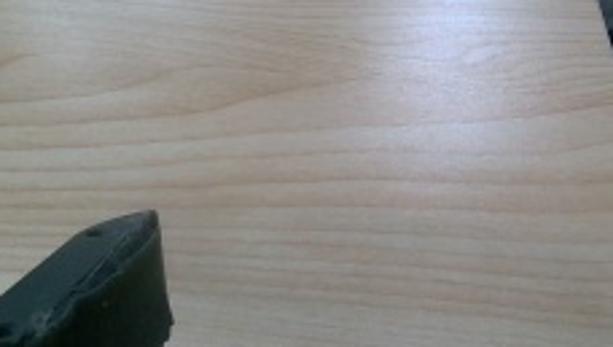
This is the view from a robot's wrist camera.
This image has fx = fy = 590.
Operator: Looking at this photo, what's the depth of the point at x=517, y=205? Reply in plain English.
Robot: Looking through the camera, the point at x=517, y=205 is about 152 millimetres away.
Operator: Looking at this photo, what's the depth of the point at x=20, y=221? Reply in plain English.
Robot: Looking through the camera, the point at x=20, y=221 is about 157 millimetres away.
Operator: Looking at this photo, what's the depth of the point at x=133, y=122? Reply in plain English.
Robot: Looking through the camera, the point at x=133, y=122 is about 182 millimetres away.
Operator: Looking at this photo, what's the depth of the point at x=321, y=251? Reply in plain English.
Robot: Looking through the camera, the point at x=321, y=251 is about 145 millimetres away.
Operator: Looking at this photo, what's the depth of the point at x=259, y=178? Reply in plain English.
Robot: Looking through the camera, the point at x=259, y=178 is about 163 millimetres away.
Operator: Looking at this photo, what's the depth of the point at x=477, y=73? Reply in plain English.
Robot: Looking through the camera, the point at x=477, y=73 is about 193 millimetres away.
